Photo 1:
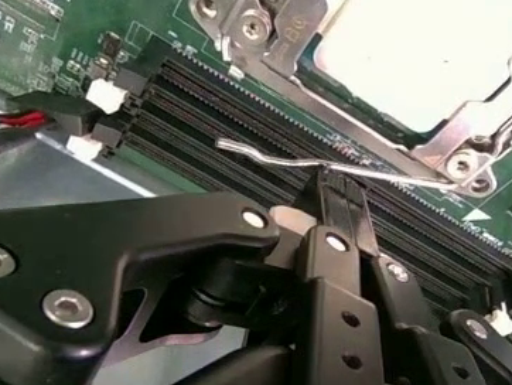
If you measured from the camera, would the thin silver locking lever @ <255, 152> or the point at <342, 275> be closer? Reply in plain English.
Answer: The point at <342, 275>, it seems.
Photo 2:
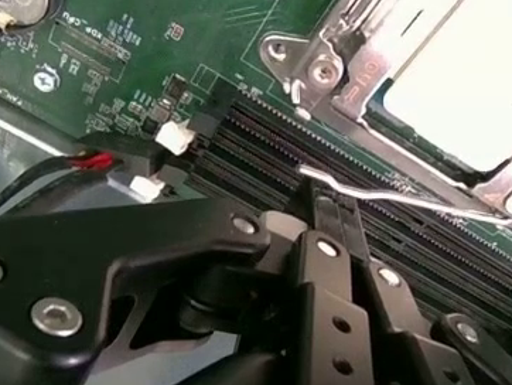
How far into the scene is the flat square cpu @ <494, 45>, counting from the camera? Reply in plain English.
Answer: Roughly 13.2 cm.
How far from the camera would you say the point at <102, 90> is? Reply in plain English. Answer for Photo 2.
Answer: The camera is 16.9 cm from the point at <102, 90>.
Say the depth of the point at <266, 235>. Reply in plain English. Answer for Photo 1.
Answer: About 11.0 cm from the camera.
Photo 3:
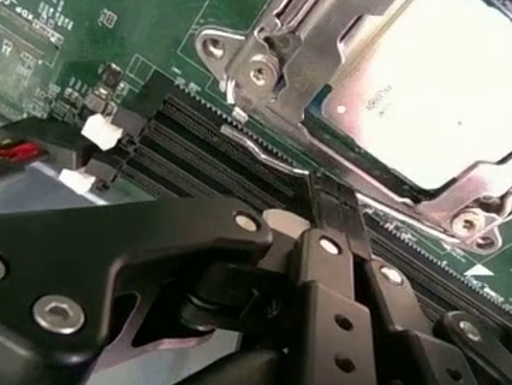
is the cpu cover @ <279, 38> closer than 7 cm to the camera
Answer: No.
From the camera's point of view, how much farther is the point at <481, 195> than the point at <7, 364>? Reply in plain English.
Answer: Roughly 7.9 cm farther from the camera.
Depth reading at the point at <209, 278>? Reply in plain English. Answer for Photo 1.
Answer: The point at <209, 278> sits about 10.7 cm away.
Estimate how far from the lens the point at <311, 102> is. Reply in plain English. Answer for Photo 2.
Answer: That's 15.3 cm.
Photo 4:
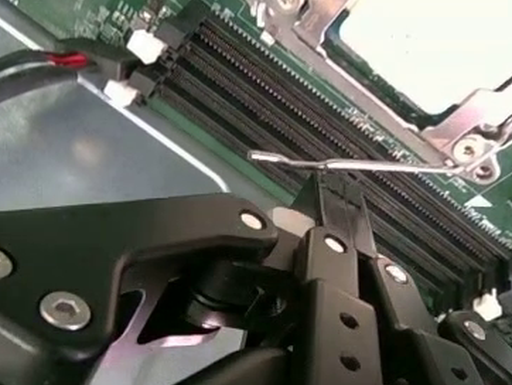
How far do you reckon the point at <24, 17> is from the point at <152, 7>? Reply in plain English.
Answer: Close to 4.9 cm.
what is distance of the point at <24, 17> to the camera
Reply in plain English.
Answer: Depth: 19.5 cm.
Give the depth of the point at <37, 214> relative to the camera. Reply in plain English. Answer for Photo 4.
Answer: I'd estimate 8.7 cm.
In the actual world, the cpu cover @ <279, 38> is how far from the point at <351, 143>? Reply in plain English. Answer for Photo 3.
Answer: The distance is about 3.2 cm.
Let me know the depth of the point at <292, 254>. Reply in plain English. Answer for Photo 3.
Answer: Maybe 12.0 cm.
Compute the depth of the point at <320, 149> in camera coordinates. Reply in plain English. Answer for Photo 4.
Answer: About 18.8 cm from the camera.
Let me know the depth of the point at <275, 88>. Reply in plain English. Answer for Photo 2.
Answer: About 15.8 cm.
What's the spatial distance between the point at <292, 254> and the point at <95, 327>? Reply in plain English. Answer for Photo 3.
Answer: Best guess: 5.6 cm.
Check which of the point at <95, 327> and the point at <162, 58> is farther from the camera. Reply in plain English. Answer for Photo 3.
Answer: I'd go with the point at <162, 58>.
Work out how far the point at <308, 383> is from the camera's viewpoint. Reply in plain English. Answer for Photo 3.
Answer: About 7.3 cm from the camera.
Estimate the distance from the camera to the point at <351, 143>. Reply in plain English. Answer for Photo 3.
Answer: The point at <351, 143> sits about 14.4 cm away.
